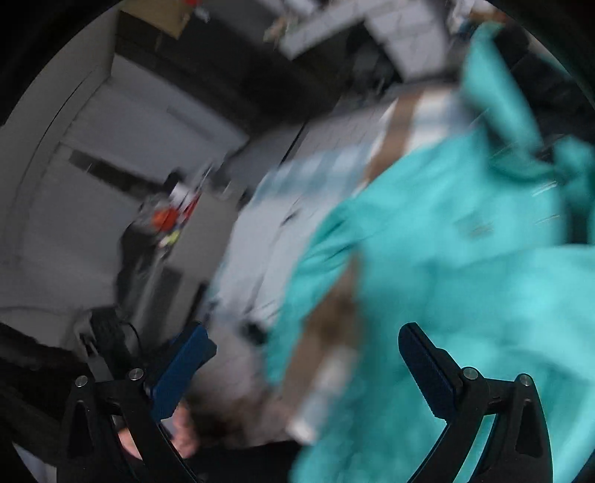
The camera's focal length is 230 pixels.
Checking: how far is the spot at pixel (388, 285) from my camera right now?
22.3 centimetres
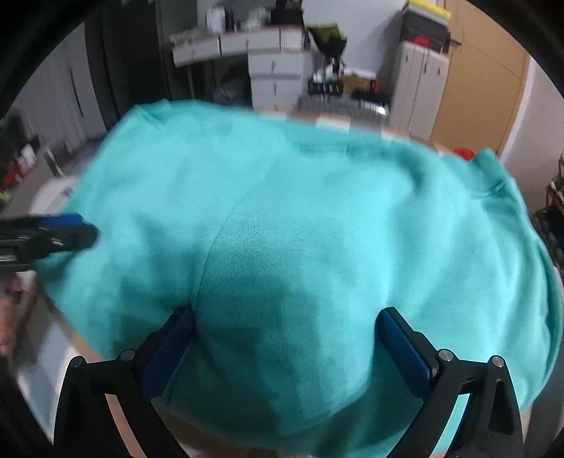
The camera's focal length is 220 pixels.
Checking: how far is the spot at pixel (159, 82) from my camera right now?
91.0 centimetres
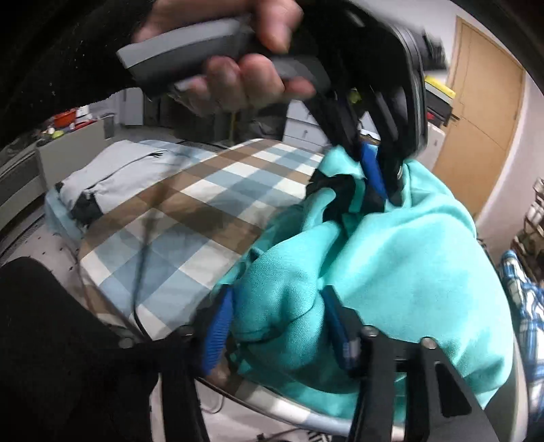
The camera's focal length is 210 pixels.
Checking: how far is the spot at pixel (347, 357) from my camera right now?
6.8 centimetres
